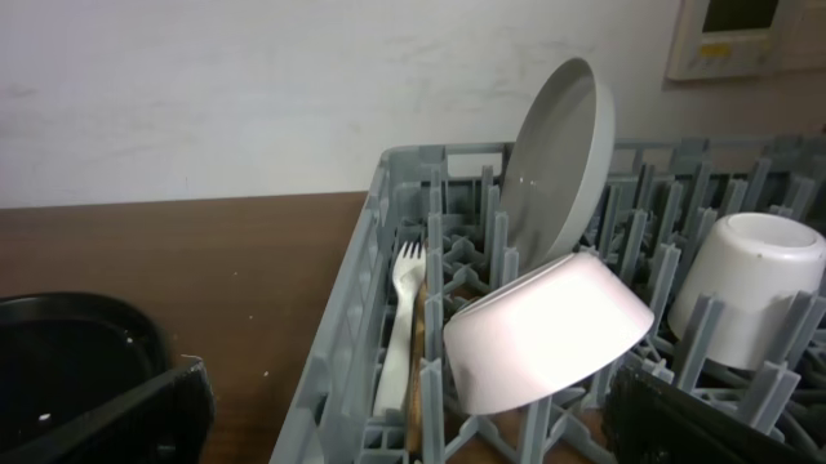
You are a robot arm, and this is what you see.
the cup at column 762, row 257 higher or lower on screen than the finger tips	higher
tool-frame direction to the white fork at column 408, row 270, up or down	down
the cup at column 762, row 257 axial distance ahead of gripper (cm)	14.6
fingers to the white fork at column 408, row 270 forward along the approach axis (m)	0.224
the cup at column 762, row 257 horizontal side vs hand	right
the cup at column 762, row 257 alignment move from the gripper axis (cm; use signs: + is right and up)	20.7, -4.5
